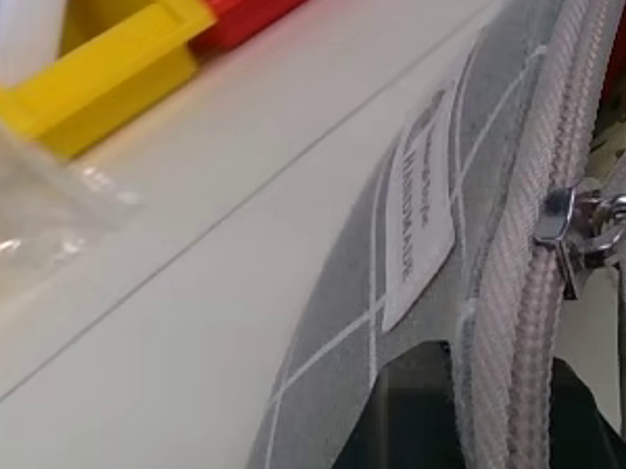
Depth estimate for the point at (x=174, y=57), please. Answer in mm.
442mm
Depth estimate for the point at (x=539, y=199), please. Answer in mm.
81mm
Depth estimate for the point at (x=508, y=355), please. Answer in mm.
69mm
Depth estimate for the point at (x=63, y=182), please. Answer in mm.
356mm
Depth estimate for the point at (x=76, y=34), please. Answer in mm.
513mm
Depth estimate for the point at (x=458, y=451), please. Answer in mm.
67mm
